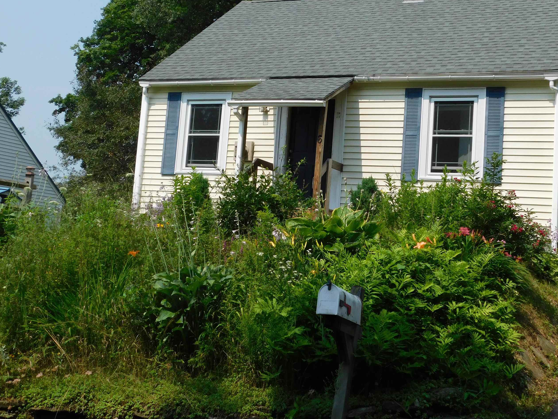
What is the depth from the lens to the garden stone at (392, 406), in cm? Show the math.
Edge pixels: (381, 406), (403, 408)
Real span across the line of sight ≈ 17.4 cm
Span in pixels = √((403 − 381)² + (408 − 406)²) = 22 px
Focal length ≈ 780 px
Depth = focal length × real span / span in pixels = 780 × 17.4 / 22 = 616.9 cm
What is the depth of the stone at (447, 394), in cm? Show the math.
Edge pixels: (430, 396), (462, 391)
Real span across the line of sight ≈ 26.6 cm
Span in pixels = √((462 − 430)² + (396 − 391)²) = 32 px
Depth = focal length × real span / span in pixels = 780 × 26.6 / 32 = 648.4 cm
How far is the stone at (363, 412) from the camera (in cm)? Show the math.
Edge pixels: (346, 416), (377, 407)
Real span across the line of sight ≈ 25.1 cm
Span in pixels = √((377 − 346)² + (416 − 407)²) = 32 px
Depth = focal length × real span / span in pixels = 780 × 25.1 / 32 = 611.8 cm
